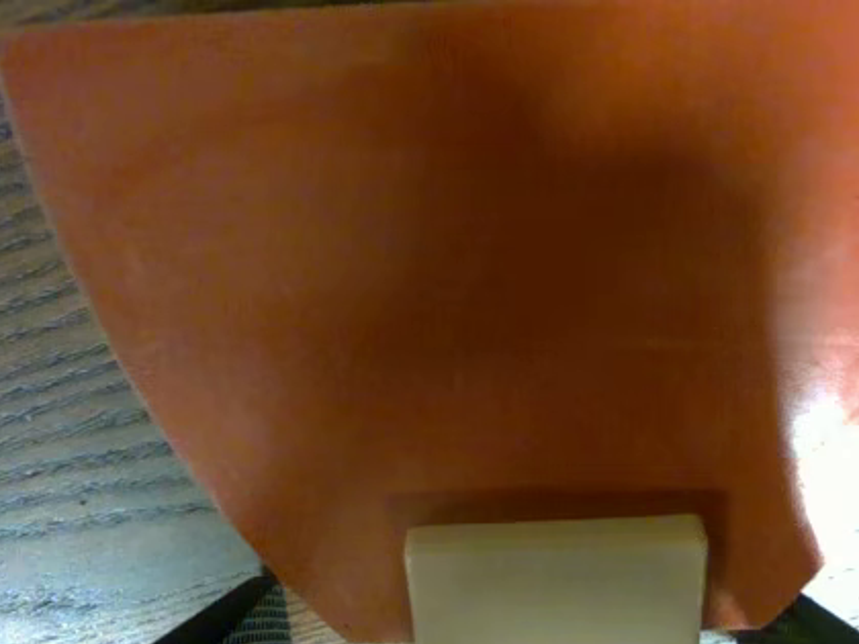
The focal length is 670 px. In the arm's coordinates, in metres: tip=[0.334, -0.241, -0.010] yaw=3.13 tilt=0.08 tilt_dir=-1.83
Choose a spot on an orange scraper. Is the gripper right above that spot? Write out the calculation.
Orange scraper: pixel (536, 258)
Spot straight below the gripper: (508, 609)
Offset right in the image: about 0.003 m
Offset up in the image: about 0.052 m
Image right, in the arm's axes = (cos(yaw), sin(yaw)) = (cos(3.13), sin(3.13)) = (-1.000, 0.012)
Image up, in the arm's axes = (-sin(yaw), cos(yaw)) = (-0.012, -1.000)
Move = offset right * image right + offset up * image up = 0.003 * (-1.000, 0.012) + 0.052 * (-0.012, -1.000) = (-0.004, -0.052) m
Goal = tip + move = (0.334, -0.241) + (-0.004, -0.052) = (0.330, -0.293) m
Distance to move = sqrt((-0.004)^2 + (-0.052)^2) = 0.052 m
Lined up (within 0.02 m)? 0.052 >= 0.02, so no
